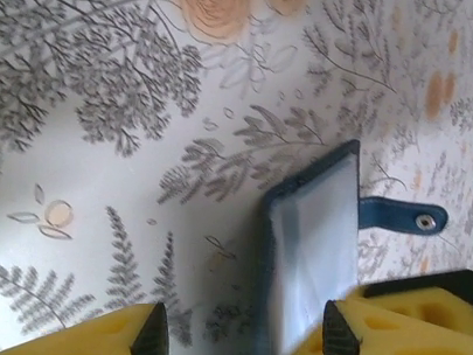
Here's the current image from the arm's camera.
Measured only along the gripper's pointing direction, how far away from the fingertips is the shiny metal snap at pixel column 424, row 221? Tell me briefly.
14.3 cm.
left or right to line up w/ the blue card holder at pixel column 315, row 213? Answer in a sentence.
That's right.
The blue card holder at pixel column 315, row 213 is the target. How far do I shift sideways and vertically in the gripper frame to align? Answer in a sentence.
Go 3.5 cm to the right and 4.7 cm down.
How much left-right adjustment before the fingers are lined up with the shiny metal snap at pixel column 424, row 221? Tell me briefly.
Estimate: 10.2 cm to the right.
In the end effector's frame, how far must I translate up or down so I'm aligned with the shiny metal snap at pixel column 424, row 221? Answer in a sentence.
Go 7.2 cm down.
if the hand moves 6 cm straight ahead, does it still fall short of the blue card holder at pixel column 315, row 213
yes
